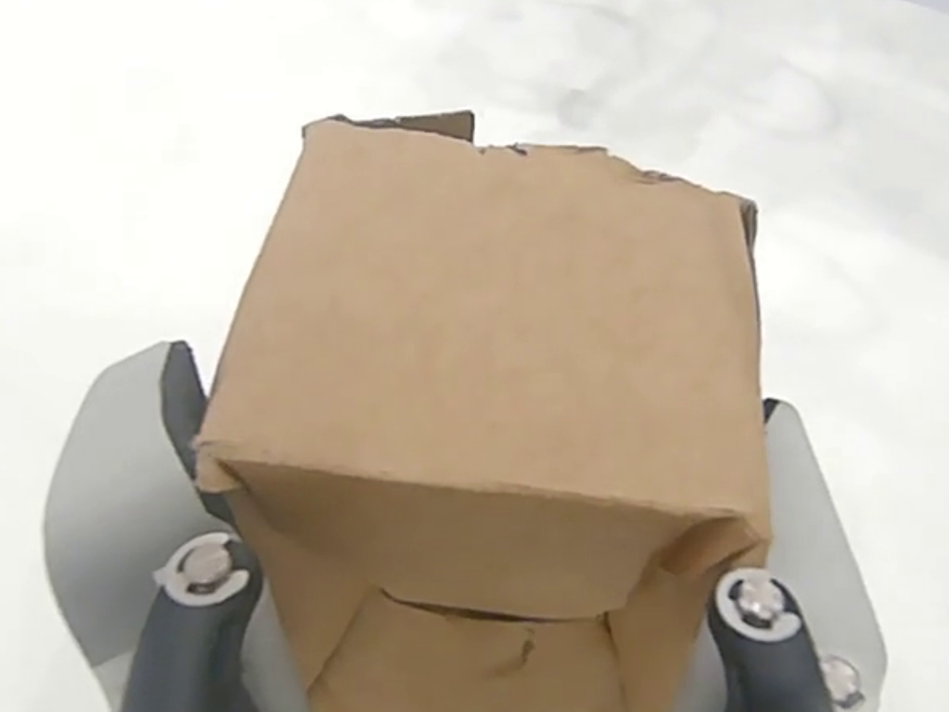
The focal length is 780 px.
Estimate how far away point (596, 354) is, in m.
0.10
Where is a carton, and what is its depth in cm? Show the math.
Pixel: (491, 417)
Edge pixels: (208, 409), (765, 479)
Span in the image = √((765 - 208)² + (479 - 409)²) = 561 px
Real span ≈ 6.7 cm
Distance = focal length × real span / span in the image = 780 × 6.7 / 561 = 9.3 cm
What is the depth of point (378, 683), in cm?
12.5
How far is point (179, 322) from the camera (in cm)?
21.9
